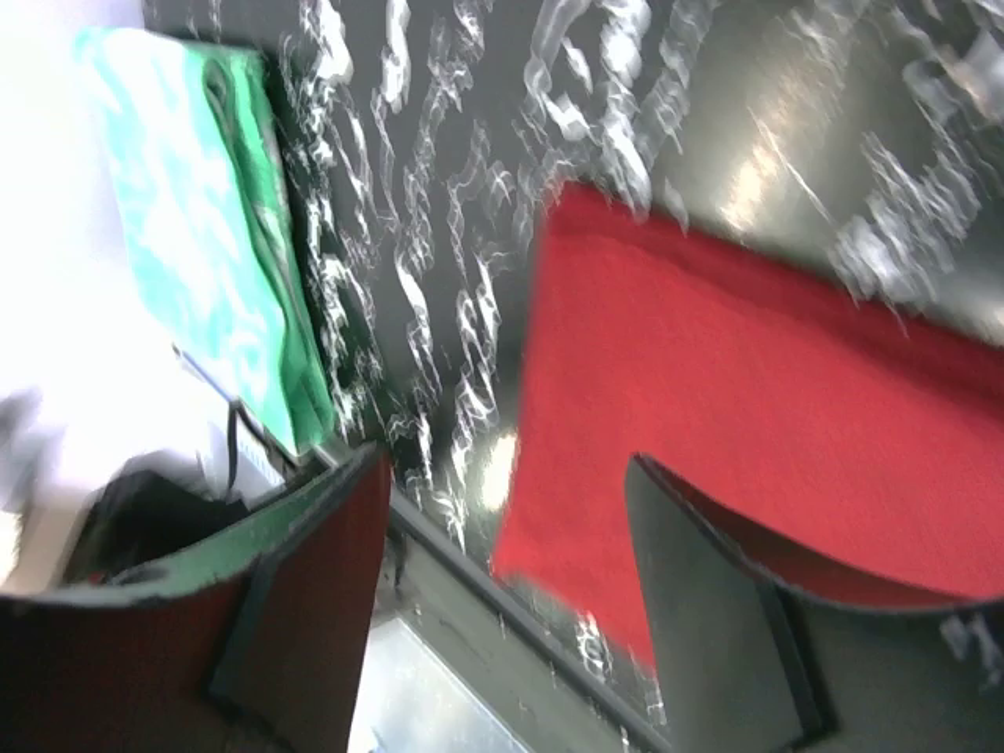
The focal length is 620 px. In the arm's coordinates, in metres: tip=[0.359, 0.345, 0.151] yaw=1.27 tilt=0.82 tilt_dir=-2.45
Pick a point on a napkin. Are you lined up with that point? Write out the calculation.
Napkin: pixel (753, 408)
Going straight down, the gripper lands at: (724, 322)
Gap right in the picture: about 0.016 m
Gap up in the picture: about -0.033 m
Picture right, in the arm's axes = (cos(yaw), sin(yaw)) = (cos(1.27), sin(1.27)) = (0.296, 0.955)
Picture up, in the arm's axes = (-sin(yaw), cos(yaw)) = (-0.955, 0.296)
Move = gap right * picture right + gap up * picture up = 0.016 * (0.296, 0.955) + (-0.033) * (-0.955, 0.296) = (0.036, 0.006) m
New position = tip + move = (0.359, 0.345) + (0.036, 0.006) = (0.395, 0.351) m
Length of the move = sqrt(0.036^2 + 0.006^2) = 0.036 m
Lined up (within 0.02 m)? 0.036 >= 0.02, so no
